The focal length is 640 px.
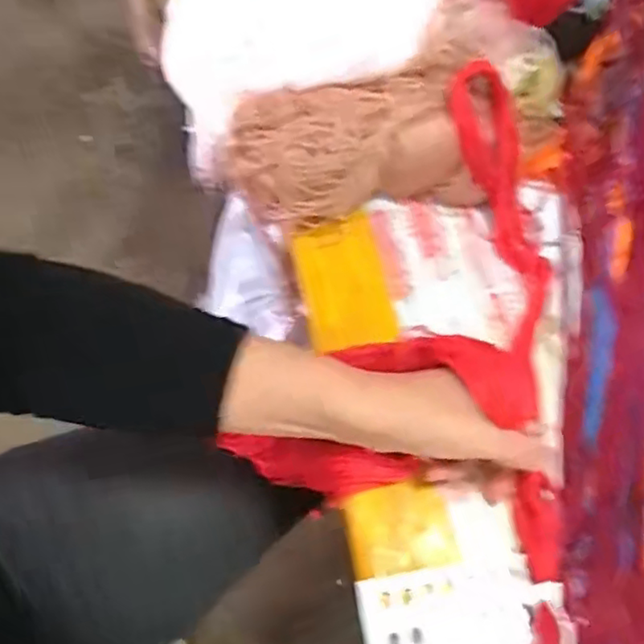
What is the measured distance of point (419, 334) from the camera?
409mm

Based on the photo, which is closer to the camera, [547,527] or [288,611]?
[547,527]

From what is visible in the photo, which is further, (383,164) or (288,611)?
(288,611)

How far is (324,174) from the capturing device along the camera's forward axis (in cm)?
47.1

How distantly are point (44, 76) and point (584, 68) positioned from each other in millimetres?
1349

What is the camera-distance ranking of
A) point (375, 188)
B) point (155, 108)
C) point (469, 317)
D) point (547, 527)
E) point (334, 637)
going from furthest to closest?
point (155, 108) > point (334, 637) > point (375, 188) > point (469, 317) > point (547, 527)

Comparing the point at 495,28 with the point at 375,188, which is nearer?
the point at 495,28

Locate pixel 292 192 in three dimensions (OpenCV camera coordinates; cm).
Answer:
(-1.9, -9.1, 47.6)

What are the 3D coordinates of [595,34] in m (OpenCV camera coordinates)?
(0.224, -0.232, 0.525)

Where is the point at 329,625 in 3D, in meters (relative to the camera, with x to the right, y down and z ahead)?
(0.011, 0.469, 0.946)

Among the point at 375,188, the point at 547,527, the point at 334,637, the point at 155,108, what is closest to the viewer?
the point at 547,527

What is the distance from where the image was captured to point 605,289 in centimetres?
46.2

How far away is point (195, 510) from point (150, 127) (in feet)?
3.345

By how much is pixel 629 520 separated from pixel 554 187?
273mm

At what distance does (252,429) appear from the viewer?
0.391 m

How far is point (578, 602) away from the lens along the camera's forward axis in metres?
0.358

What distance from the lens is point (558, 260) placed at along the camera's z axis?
500 millimetres

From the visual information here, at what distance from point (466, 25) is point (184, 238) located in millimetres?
1097

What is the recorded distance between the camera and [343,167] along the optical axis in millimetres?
471

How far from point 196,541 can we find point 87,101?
1.138 metres

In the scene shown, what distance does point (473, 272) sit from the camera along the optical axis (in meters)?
0.487

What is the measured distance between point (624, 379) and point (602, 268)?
0.294 feet

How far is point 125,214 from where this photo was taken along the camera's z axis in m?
1.468
